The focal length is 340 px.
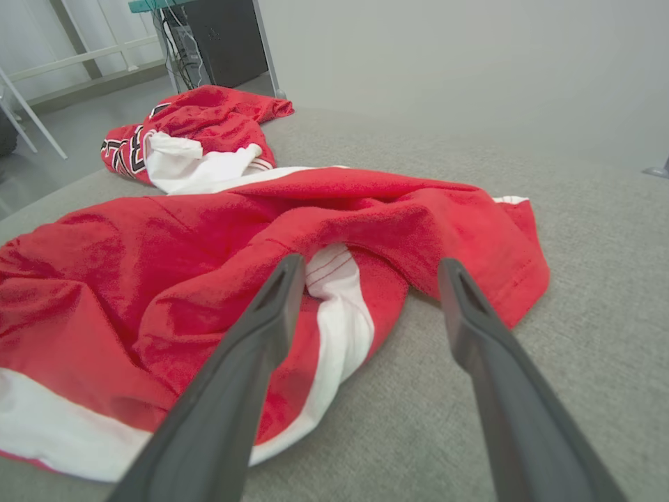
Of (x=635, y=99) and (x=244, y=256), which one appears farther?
(x=635, y=99)

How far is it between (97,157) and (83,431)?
67.08 inches

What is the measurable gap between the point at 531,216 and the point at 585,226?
0.040 meters

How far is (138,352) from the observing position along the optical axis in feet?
0.516

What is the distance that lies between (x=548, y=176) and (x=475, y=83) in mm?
412

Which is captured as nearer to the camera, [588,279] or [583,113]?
[588,279]

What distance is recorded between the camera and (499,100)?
56.6 centimetres

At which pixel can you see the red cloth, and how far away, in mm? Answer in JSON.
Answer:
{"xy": [209, 244], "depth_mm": 195}

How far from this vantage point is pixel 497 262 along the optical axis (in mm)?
157

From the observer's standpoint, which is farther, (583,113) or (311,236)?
(583,113)

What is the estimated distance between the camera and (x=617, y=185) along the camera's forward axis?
24.1 centimetres

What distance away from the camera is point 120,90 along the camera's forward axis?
8.154 feet

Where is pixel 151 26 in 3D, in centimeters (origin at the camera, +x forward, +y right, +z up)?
(255.2, -132.9, 163.2)

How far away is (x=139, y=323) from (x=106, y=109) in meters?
2.517

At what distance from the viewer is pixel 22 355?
0.601 ft

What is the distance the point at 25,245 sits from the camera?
18.2cm

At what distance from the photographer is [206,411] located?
63 mm

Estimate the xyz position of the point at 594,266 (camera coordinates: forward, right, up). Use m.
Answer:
(0.176, 0.148, -0.009)
